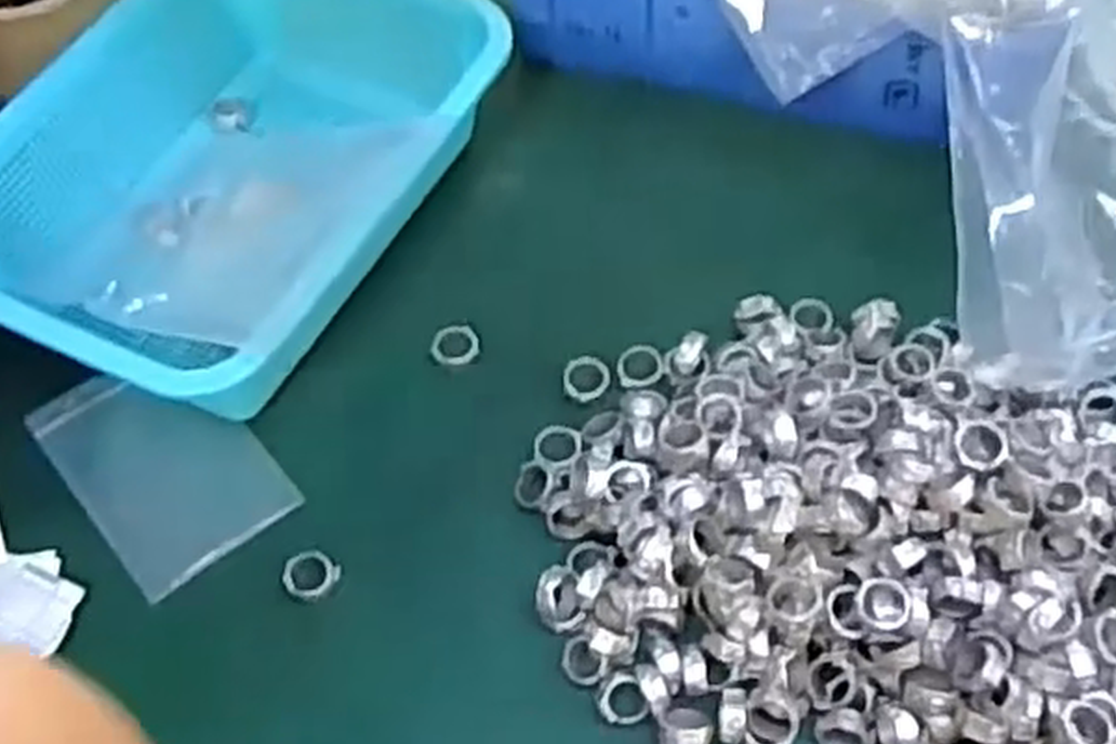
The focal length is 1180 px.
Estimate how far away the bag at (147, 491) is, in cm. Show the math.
Edge pixels: (93, 378), (220, 559)
True size ≈ 10.3 cm
Apparent size = √((220 - 93)² + (559 - 378)²) = 221 px
Depth = focal length · true size / apparent size = 1180 · 10.3 / 221 = 55.0 cm
